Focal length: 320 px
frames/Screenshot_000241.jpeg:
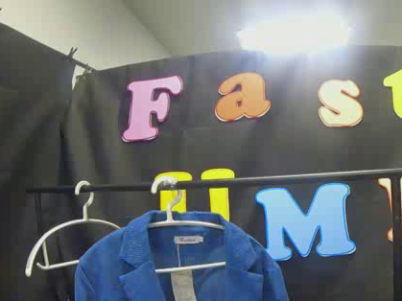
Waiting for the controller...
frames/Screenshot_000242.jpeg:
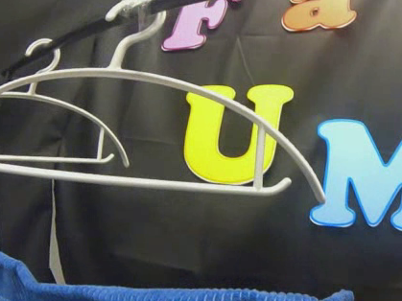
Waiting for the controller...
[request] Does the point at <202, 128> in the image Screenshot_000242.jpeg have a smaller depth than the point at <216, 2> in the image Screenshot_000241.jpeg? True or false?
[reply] true
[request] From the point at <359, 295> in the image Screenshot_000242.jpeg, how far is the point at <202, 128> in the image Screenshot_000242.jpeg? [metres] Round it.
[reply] 0.6 m
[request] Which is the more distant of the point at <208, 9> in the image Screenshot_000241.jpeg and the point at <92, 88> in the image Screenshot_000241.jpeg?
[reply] the point at <208, 9> in the image Screenshot_000241.jpeg
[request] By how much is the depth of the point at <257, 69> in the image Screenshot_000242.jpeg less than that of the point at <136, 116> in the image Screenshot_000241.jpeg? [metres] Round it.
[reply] 0.5 m
